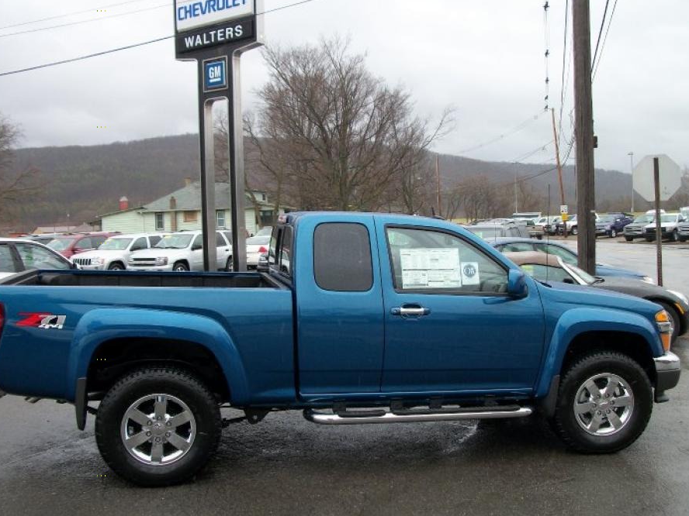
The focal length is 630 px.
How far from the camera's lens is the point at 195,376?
441cm

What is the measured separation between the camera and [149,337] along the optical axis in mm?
4152

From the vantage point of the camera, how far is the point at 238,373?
4.29 meters

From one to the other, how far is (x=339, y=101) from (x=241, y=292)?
31878mm

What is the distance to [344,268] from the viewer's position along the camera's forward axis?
14.9ft

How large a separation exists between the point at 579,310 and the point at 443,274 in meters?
1.09

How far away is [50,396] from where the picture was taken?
4183mm

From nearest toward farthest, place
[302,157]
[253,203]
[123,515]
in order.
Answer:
[123,515], [302,157], [253,203]

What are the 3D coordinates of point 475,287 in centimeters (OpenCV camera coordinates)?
(97, 22, 470)

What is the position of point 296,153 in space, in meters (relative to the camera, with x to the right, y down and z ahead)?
(-2.71, -5.92, 35.93)

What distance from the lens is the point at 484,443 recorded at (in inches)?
205

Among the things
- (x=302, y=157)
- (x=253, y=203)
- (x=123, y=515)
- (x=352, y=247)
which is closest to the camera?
(x=123, y=515)

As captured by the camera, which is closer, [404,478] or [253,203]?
[404,478]

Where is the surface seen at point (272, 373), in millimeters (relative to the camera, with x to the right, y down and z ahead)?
(-499, 806, 4369)

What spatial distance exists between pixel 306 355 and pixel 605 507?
2152mm

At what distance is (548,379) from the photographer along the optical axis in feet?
15.5

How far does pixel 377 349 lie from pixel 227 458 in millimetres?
1518

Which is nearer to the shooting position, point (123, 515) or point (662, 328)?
point (123, 515)

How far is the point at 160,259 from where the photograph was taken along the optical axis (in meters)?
20.1

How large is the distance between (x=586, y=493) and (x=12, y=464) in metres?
4.15

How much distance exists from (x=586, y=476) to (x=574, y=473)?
8cm

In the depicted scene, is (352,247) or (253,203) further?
(253,203)

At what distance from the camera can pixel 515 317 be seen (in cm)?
463
